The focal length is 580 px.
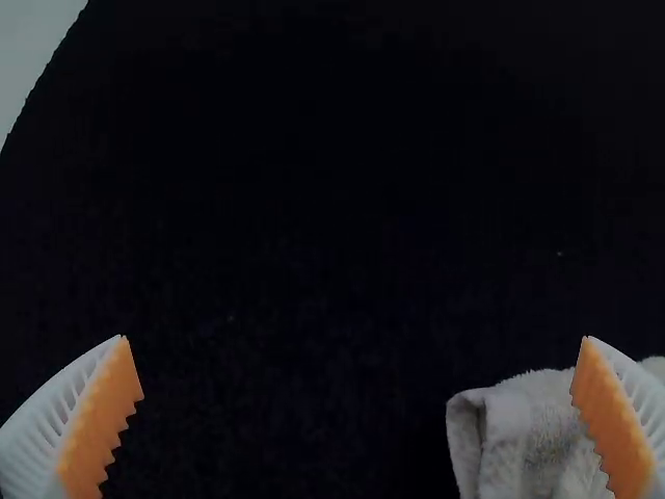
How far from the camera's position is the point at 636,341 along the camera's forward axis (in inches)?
10.68

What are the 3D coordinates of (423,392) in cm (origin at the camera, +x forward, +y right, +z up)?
(23.3, 2.5, -5.5)

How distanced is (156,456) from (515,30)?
447 mm

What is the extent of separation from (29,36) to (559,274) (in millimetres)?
420

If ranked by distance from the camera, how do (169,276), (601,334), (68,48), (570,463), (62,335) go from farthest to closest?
1. (68,48)
2. (601,334)
3. (169,276)
4. (62,335)
5. (570,463)

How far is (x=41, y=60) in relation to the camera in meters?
0.327

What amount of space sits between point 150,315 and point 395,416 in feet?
0.365

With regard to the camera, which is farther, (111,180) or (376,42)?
(376,42)

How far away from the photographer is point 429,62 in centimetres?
39.2

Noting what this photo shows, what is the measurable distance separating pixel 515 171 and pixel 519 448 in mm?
193

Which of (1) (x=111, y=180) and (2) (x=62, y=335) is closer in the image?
(2) (x=62, y=335)

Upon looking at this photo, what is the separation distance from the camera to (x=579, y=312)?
275 millimetres

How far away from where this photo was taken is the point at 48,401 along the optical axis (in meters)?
0.085

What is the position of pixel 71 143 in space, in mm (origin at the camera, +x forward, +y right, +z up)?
(281, -166, 66)

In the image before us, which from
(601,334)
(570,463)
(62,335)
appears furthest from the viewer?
(601,334)

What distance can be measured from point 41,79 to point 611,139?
1.360ft

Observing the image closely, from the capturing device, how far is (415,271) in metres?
0.271

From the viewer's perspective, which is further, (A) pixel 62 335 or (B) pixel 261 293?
(B) pixel 261 293

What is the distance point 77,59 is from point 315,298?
25.2 centimetres

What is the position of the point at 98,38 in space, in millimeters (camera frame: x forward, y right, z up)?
(350, -195, 163)

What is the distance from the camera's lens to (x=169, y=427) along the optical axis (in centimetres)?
20.2

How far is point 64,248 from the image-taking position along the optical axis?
239 millimetres

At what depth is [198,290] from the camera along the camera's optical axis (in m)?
0.242
